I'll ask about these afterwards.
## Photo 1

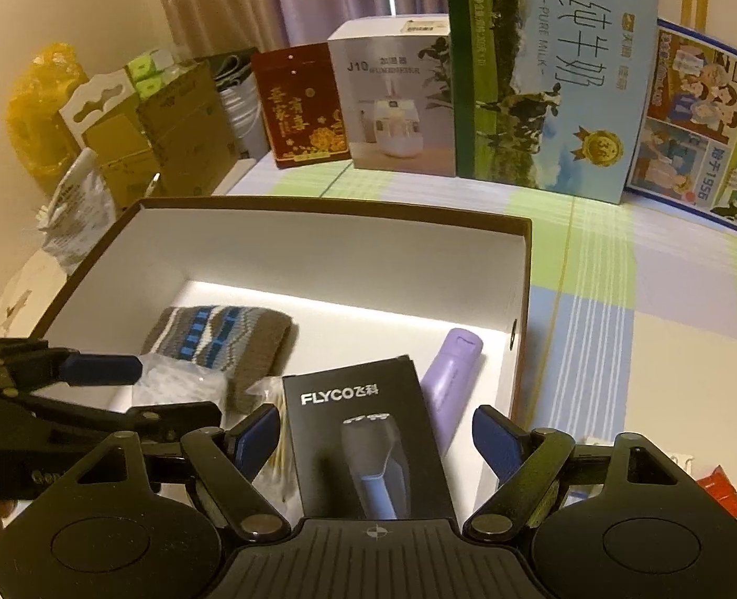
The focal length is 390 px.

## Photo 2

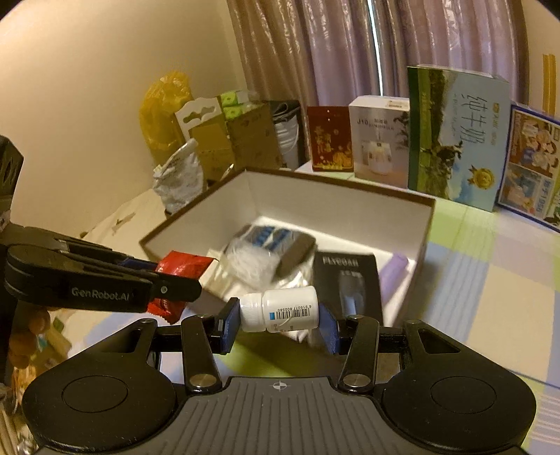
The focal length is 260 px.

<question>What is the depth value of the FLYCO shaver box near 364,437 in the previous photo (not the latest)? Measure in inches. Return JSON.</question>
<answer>{"answer_in": 7.9}</answer>
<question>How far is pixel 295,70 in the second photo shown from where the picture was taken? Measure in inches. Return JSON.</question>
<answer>{"answer_in": 51.1}</answer>
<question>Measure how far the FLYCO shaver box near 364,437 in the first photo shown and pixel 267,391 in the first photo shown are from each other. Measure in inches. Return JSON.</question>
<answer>{"answer_in": 4.1}</answer>
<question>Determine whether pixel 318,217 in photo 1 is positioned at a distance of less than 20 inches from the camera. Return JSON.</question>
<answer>{"answer": true}</answer>
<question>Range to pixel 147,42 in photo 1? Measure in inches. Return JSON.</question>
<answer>{"answer_in": 47.3}</answer>
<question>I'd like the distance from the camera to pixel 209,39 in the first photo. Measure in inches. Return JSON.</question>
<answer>{"answer_in": 49.2}</answer>
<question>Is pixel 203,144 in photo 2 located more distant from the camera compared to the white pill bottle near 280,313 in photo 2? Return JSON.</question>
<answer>{"answer": true}</answer>
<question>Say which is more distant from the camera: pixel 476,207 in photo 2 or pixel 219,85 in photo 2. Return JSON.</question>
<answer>{"answer": "pixel 219,85 in photo 2"}</answer>
